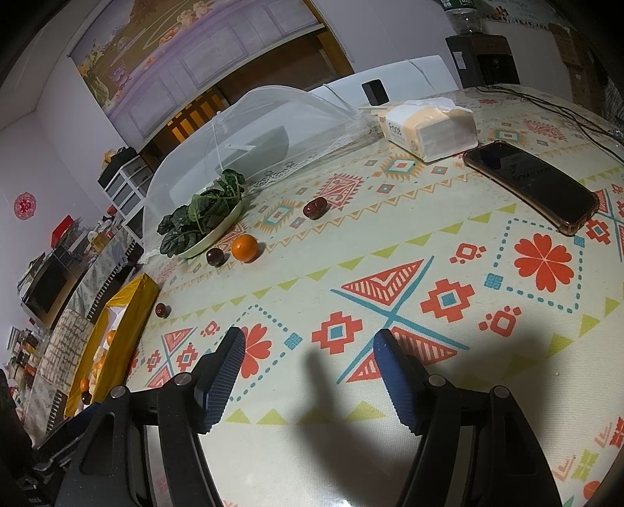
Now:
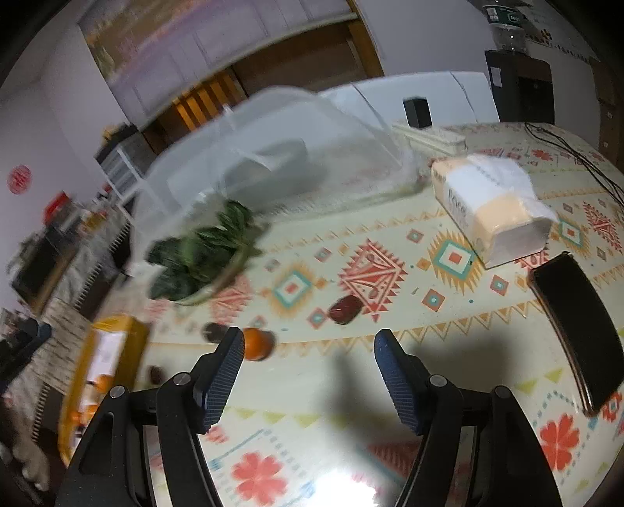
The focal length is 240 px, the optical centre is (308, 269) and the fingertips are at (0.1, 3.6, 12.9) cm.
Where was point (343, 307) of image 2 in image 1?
[314, 204]
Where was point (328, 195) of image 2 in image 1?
[304, 157]
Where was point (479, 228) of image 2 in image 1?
[408, 132]
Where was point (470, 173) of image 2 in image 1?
[401, 107]
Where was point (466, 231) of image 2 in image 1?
[406, 146]
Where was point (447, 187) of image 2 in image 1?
[387, 122]
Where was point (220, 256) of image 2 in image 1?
[221, 207]
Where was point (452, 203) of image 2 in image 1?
[393, 132]
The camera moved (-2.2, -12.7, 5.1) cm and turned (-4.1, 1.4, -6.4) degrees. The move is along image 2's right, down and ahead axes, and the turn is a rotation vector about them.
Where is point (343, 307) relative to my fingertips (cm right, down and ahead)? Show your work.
Same point in image 1: (314, 204)
Lens distortion: small
Without the rotation = (314, 204) rotated by (4.1, -1.4, 6.4) degrees = (317, 186)
Parallax in y = 186 - 307 = -121 px
Pixels from centre = 186 - 269 = -83 px
Depth = (focal length * move down - pixels from centre * move ahead) / parallax = (240 * (-12.7) - (-83) * 5.1) / (-121) = (-3048 - (-423.3)) / (-121) = -2624.7 / (-121) = 21.7 cm
Right of the camera = (x - centre x) * depth / focal length = (343 - 308) * 21.7 / 240 = 3.2 cm
Down from the camera = (y - centre y) * depth / focal length = (307 - 269) * 21.7 / 240 = 3.4 cm
From the fingertips = (right, down, depth) - fingertips = (3.2, 3.4, 21.7) - (0.1, 3.6, 12.9) = (3.1, -0.2, 8.8) cm
Between the fingers? no
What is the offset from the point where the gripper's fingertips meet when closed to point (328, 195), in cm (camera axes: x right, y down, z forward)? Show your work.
Same point in image 1: (304, 157)
Lens distortion: too large to triangulate
Estimated depth: about 33.6 cm
Right of the camera: about 3.0 cm
Down from the camera: about -10.7 cm
From the fingertips = (right, down, depth) - fingertips = (3.0, -10.7, 33.6) - (0.1, 3.6, 12.9) = (2.9, -14.3, 20.7) cm
Between the fingers? no
